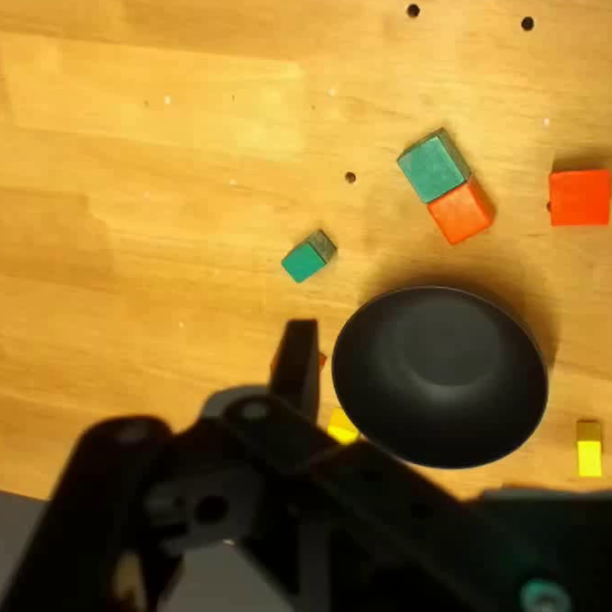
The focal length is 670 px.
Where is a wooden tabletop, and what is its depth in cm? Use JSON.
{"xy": [74, 307], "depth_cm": 66.5}
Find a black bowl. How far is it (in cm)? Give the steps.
Location: (449, 344)
Opposite edges: (342, 328), (537, 426)
Apparent span = √((537 − 342)² + (426 − 328)²) = 218 px
Actual span ≈ 17.6 cm
Depth = focal length × actual span / apparent span = 670 × 17.6 / 218 = 54.1 cm
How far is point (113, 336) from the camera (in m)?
0.669
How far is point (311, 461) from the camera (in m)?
0.094
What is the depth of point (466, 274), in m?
0.552
